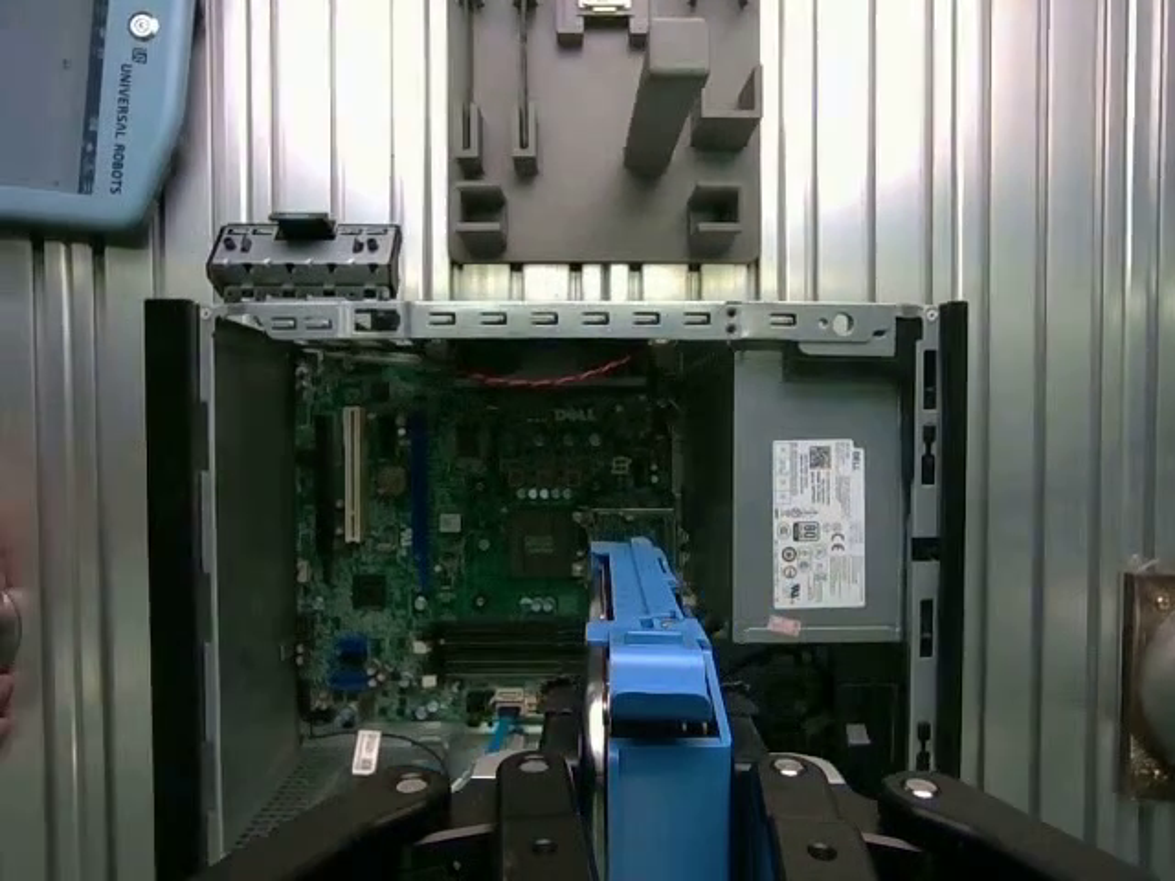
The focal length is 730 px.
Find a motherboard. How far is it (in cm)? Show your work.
Pixel: (459, 490)
Edge pixels: (298, 538), (678, 538)
Size in the image = 678 - 298 = 380 px
Real size ~ 24.4 cm
Depth = focal length * real size / size in the image = 730 * 24.4 / 380 = 46.9 cm
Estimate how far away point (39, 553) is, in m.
0.48
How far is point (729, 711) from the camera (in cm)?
13.2
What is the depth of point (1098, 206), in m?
0.49
